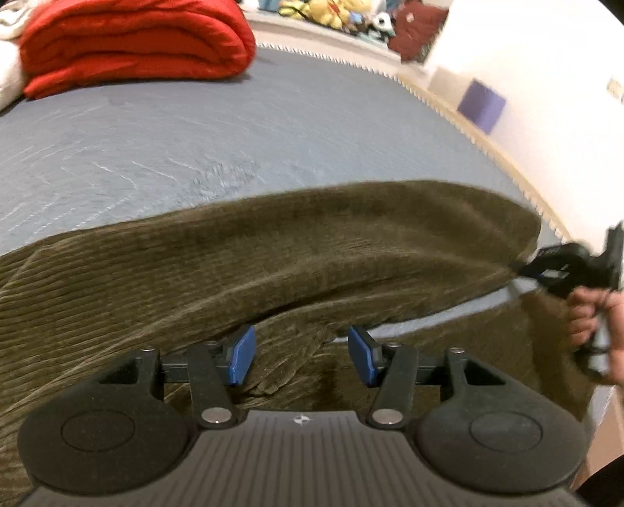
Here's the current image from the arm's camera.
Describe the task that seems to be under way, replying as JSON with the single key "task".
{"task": "handling or folding a brown-green ribbed garment or cloth laid on a grey sheet, using handheld grippers"}
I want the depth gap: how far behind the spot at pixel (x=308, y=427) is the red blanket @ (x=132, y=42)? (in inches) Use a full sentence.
Relative to the spot at pixel (x=308, y=427), the red blanket @ (x=132, y=42) is further back by 13.9 inches.
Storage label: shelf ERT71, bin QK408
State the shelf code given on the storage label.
ERT71
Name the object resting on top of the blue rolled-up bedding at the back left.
The rolled-up bedding is red, not blue, and nothing is visible resting on it.
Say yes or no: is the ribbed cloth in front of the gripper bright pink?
No, it's brownish green.
